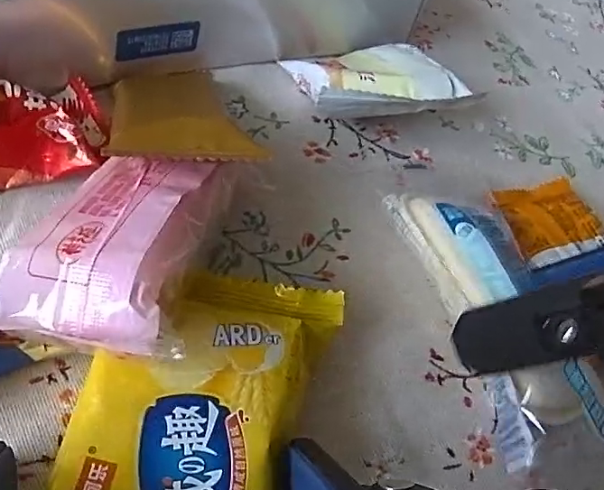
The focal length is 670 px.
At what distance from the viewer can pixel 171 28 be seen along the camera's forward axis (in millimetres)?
230

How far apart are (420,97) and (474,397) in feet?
0.341

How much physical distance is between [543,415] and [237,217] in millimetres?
111

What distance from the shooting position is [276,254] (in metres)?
0.207

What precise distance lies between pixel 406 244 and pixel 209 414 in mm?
105

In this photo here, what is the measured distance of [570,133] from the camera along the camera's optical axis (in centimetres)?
31.0

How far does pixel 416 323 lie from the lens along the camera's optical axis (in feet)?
0.677

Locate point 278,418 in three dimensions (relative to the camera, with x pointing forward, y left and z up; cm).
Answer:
(15.2, 0.5, -4.0)

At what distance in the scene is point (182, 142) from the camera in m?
0.172

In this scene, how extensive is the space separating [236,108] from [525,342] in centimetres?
13.9

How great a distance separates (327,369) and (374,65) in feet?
0.389

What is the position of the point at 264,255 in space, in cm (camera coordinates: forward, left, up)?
(20.5, 1.2, -0.3)

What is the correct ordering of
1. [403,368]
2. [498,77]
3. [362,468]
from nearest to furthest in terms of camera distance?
[362,468] → [403,368] → [498,77]

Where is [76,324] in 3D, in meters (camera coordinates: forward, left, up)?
(0.134, 0.047, -0.016)

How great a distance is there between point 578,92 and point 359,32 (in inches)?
5.62

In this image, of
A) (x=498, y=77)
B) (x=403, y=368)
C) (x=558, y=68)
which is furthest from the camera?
(x=558, y=68)

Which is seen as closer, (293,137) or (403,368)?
(403,368)

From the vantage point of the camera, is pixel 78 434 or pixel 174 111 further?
pixel 174 111

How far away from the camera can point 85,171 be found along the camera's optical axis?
0.200 m

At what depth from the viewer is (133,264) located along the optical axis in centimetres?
13.8

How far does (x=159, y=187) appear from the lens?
160mm

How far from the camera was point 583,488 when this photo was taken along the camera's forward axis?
18.6cm

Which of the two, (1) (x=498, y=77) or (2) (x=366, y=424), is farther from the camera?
(1) (x=498, y=77)
